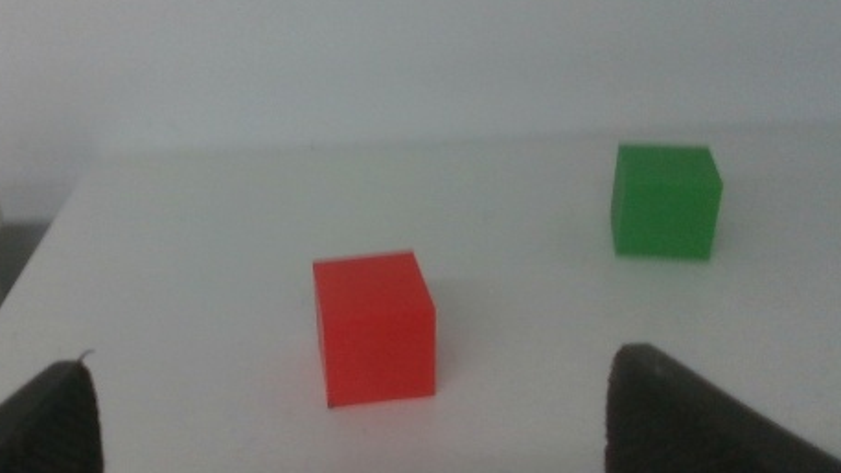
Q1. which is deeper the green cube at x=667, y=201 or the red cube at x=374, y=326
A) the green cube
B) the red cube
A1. A

